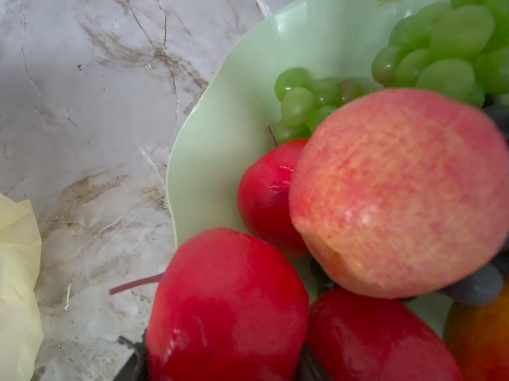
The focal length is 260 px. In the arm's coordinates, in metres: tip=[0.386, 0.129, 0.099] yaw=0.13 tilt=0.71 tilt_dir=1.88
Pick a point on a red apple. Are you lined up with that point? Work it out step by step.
Red apple: at (223, 326)
Spot straight below the gripper: (224, 356)
Offset right in the picture: about 0.004 m
Offset up in the picture: about 0.014 m
Picture right, in the arm's axes = (cos(yaw), sin(yaw)) = (cos(0.13), sin(0.13)) = (0.992, 0.130)
Picture up, in the arm's axes = (-sin(yaw), cos(yaw)) = (-0.130, 0.992)
Move = offset right * picture right + offset up * picture up = 0.004 * (0.992, 0.130) + 0.014 * (-0.130, 0.992) = (0.002, 0.014) m
Goal = tip + move = (0.386, 0.129) + (0.002, 0.014) = (0.388, 0.143) m
Distance to move = sqrt(0.002^2 + 0.014^2) = 0.014 m
Lined up (within 0.02 m)? 0.014 < 0.02, so yes
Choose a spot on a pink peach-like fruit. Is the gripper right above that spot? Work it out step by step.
Pink peach-like fruit: at (401, 193)
Spot straight below the gripper: (224, 356)
Offset right in the picture: about 0.050 m
Offset up in the picture: about 0.046 m
Picture right, in the arm's axes = (cos(yaw), sin(yaw)) = (cos(0.13), sin(0.13)) = (0.992, 0.130)
Picture up, in the arm's axes = (-sin(yaw), cos(yaw)) = (-0.130, 0.992)
Move = offset right * picture right + offset up * picture up = 0.050 * (0.992, 0.130) + 0.046 * (-0.130, 0.992) = (0.044, 0.052) m
Goal = tip + move = (0.386, 0.129) + (0.044, 0.052) = (0.430, 0.181) m
Distance to move = sqrt(0.044^2 + 0.052^2) = 0.068 m
Lined up (within 0.02 m)? 0.068 >= 0.02, so no
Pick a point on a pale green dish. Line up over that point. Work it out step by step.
Pale green dish: at (219, 108)
Spot straight below the gripper: (224, 356)
Offset right in the picture: about -0.006 m
Offset up in the picture: about 0.107 m
Picture right, in the arm's axes = (cos(yaw), sin(yaw)) = (cos(0.13), sin(0.13)) = (0.992, 0.130)
Picture up, in the arm's axes = (-sin(yaw), cos(yaw)) = (-0.130, 0.992)
Move = offset right * picture right + offset up * picture up = -0.006 * (0.992, 0.130) + 0.107 * (-0.130, 0.992) = (-0.020, 0.105) m
Goal = tip + move = (0.386, 0.129) + (-0.020, 0.105) = (0.366, 0.234) m
Distance to move = sqrt((-0.020)^2 + 0.105^2) = 0.107 m
Lined up before moving (within 0.02 m)? 0.107 >= 0.02, so no
